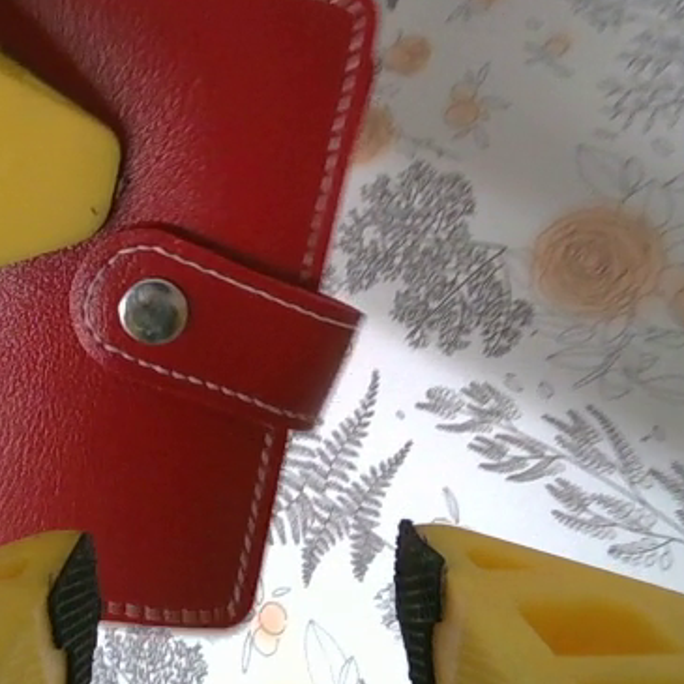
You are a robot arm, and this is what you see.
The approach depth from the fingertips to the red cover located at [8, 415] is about 0.022 meters.
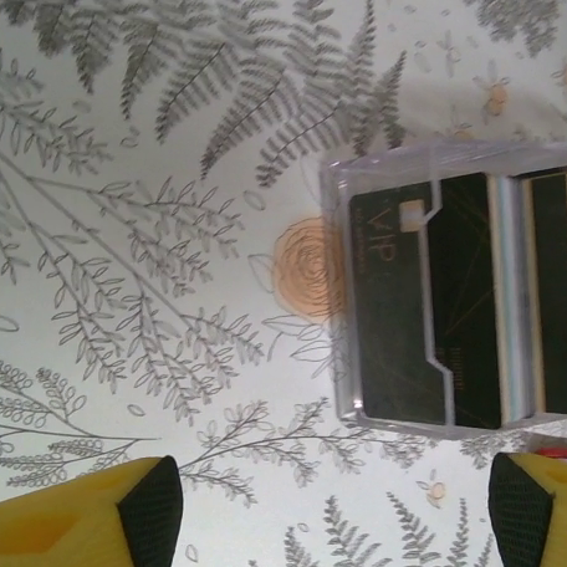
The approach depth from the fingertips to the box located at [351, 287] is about 0.106 meters.
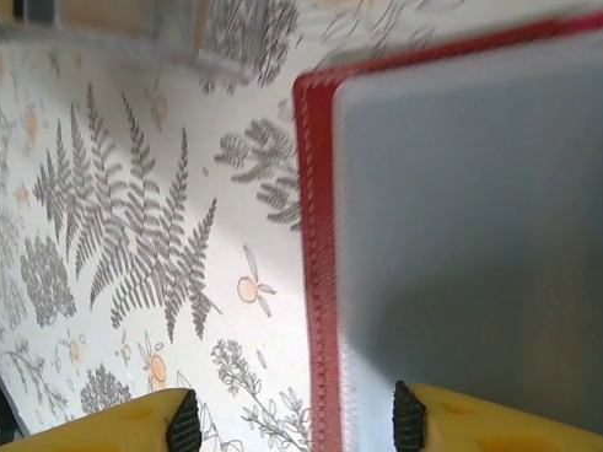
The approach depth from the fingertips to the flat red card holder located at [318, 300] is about 0.034 meters.
